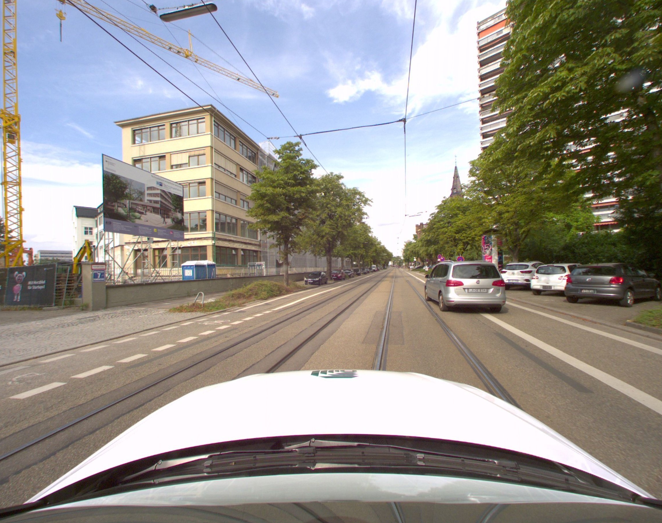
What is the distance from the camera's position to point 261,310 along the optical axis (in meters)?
11.1

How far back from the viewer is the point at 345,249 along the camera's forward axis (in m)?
46.1

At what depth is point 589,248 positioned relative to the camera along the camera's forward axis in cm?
1861

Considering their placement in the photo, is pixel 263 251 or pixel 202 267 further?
pixel 263 251

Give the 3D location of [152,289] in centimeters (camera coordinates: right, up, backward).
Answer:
(-923, -141, -1441)

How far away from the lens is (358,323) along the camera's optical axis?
25.3 feet

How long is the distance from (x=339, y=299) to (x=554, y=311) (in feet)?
27.4

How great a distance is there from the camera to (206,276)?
2027 centimetres

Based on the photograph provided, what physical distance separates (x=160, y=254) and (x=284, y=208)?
98.7 feet

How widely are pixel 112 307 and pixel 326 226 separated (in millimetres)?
22112

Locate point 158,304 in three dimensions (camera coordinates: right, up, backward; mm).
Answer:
(-8391, -2062, -13532)

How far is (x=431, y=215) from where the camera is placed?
39.4m

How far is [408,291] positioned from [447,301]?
28.1ft

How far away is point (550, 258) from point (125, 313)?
1251 inches

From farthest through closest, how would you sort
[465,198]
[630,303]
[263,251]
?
[263,251]
[465,198]
[630,303]

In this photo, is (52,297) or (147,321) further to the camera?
(52,297)

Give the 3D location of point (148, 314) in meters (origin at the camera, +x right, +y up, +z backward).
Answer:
(-7.16, -2.05, -10.94)

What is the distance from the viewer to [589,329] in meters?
6.49

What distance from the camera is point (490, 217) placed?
19276mm

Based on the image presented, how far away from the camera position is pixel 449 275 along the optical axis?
8.74 meters

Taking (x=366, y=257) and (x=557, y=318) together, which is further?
(x=366, y=257)

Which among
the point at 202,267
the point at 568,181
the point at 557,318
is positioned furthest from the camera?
the point at 202,267

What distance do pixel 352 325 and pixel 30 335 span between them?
878 cm
